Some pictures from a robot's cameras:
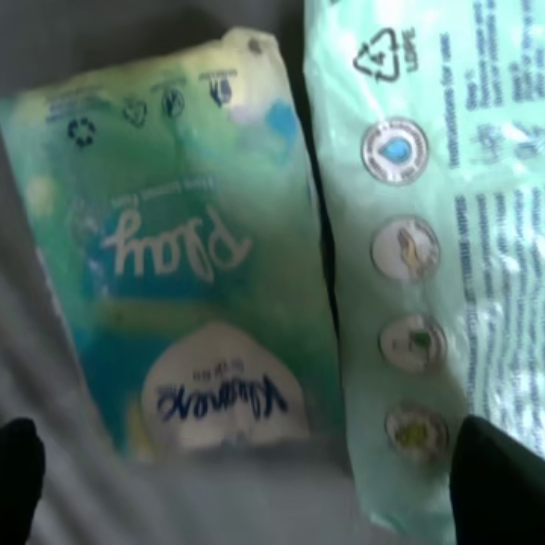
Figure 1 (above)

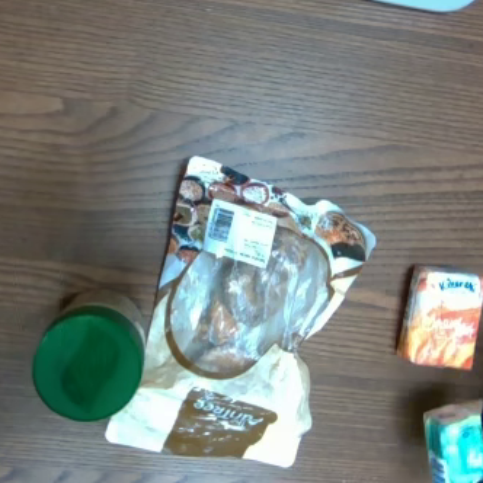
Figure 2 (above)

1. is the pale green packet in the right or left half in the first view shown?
Right.
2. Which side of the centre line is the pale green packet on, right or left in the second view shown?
Right.
